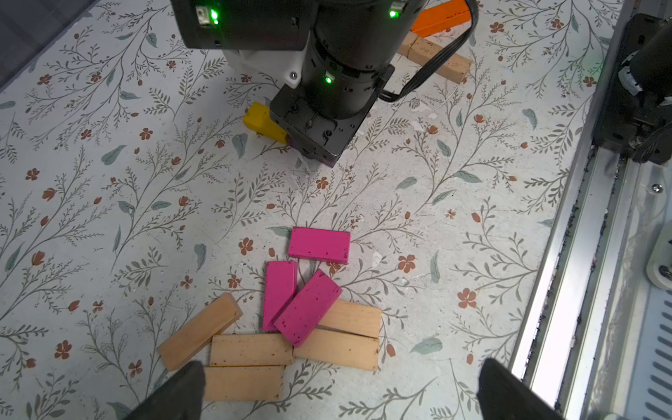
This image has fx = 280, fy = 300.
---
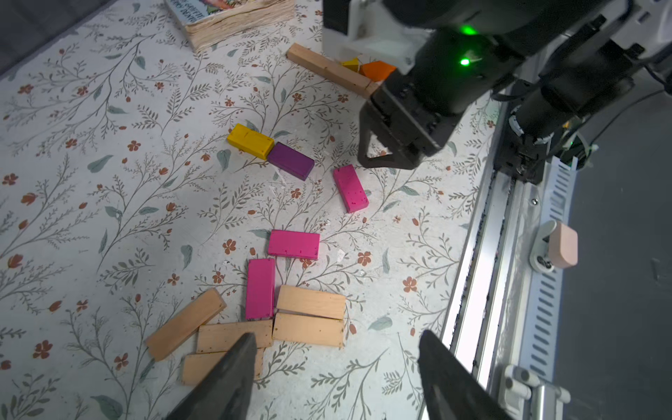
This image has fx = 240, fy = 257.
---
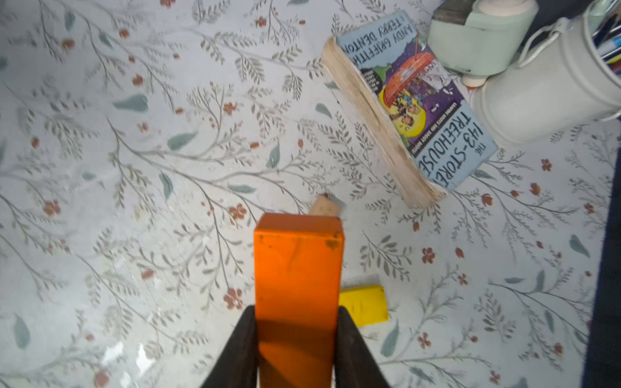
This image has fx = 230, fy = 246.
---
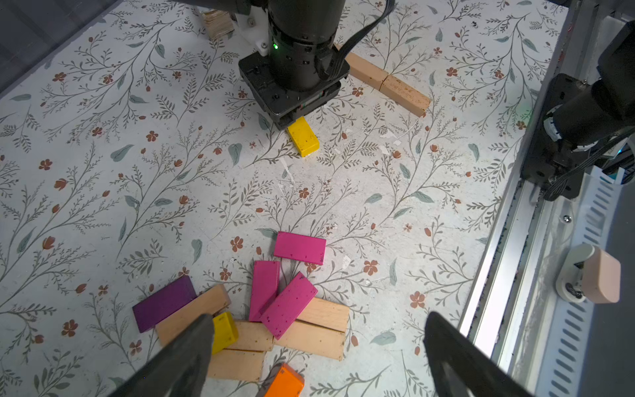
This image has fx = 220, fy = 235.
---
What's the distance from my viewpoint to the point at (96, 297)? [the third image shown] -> The point at (96, 297) lies at roughly 19.2 centimeters from the camera.
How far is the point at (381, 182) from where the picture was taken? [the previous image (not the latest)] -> The point at (381, 182) appears at a camera distance of 26.7 centimeters.
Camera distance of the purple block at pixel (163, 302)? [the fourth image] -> The camera's distance to the purple block at pixel (163, 302) comes out to 24.5 centimeters.
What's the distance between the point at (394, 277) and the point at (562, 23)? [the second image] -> Between the point at (394, 277) and the point at (562, 23), the distance is 24.5 centimeters.
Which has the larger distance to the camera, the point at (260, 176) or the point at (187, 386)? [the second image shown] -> Ranking the point at (260, 176) and the point at (187, 386) by depth, the farther comes out as the point at (260, 176).
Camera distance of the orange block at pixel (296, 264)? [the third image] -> The camera sees the orange block at pixel (296, 264) at a depth of 7.8 centimeters.
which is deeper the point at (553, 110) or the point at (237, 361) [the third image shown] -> Out of the point at (553, 110) and the point at (237, 361), the one further from the camera is the point at (553, 110).
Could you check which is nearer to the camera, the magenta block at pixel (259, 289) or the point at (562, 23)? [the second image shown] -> Measured from the camera, the closer of the magenta block at pixel (259, 289) and the point at (562, 23) is the point at (562, 23).
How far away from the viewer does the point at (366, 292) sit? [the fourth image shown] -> The distance from the camera to the point at (366, 292) is 26.4 centimeters.
